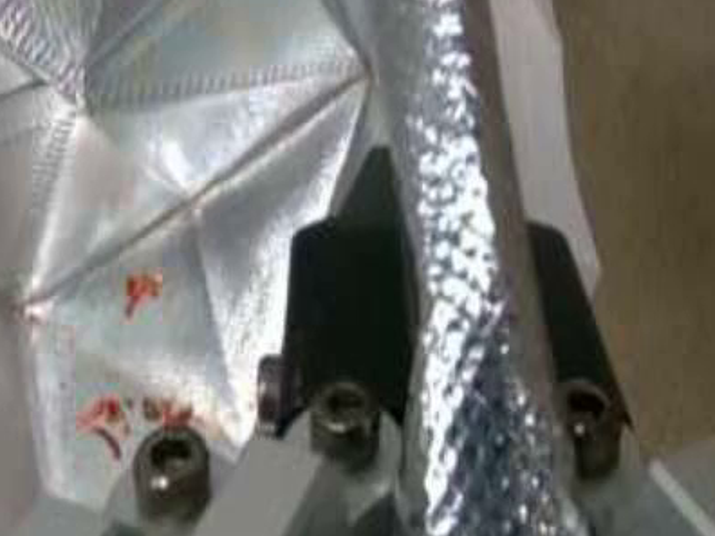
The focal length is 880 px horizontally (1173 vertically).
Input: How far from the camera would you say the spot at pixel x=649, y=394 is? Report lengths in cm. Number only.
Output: 69.4
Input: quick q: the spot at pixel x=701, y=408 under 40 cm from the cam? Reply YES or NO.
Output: NO
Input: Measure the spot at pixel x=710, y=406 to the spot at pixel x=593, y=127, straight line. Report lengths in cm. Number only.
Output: 24.9
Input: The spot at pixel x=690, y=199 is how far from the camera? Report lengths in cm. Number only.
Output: 77.5
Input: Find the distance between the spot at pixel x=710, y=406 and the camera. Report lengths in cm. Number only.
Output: 67.1
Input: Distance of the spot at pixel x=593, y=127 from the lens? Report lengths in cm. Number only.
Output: 83.8
